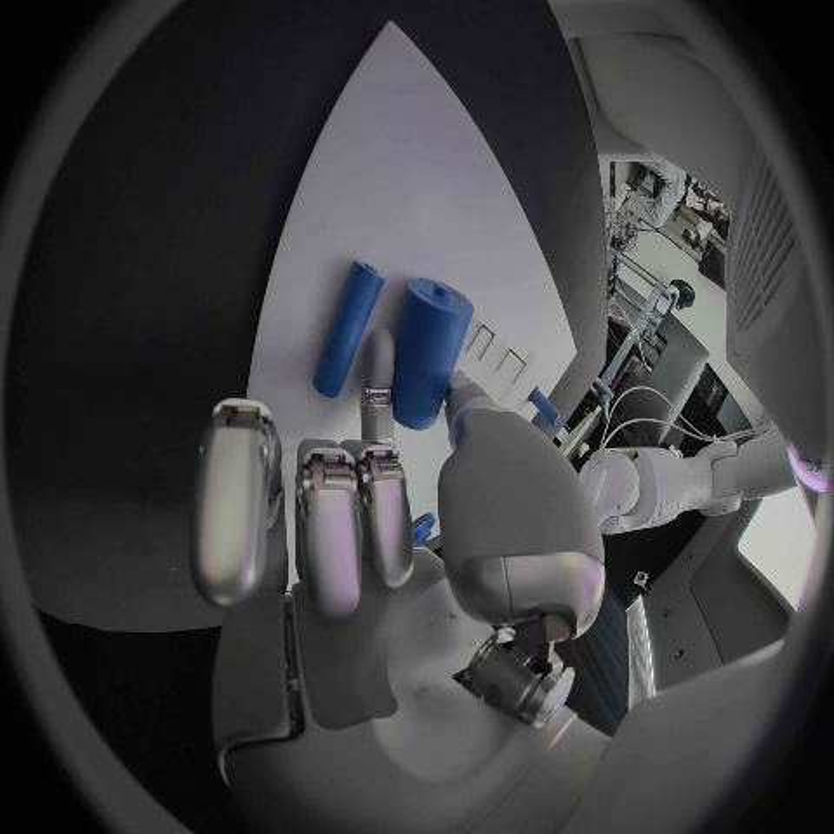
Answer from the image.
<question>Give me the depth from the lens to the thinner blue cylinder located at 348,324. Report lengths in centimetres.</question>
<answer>9.1 centimetres</answer>
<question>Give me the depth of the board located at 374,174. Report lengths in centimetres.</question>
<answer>7.2 centimetres</answer>
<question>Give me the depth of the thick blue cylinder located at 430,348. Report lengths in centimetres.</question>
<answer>10.2 centimetres</answer>
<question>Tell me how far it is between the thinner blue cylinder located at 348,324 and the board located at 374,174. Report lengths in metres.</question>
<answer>0.051 metres</answer>
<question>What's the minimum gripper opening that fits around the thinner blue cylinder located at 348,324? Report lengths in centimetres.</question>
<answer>1.5 centimetres</answer>
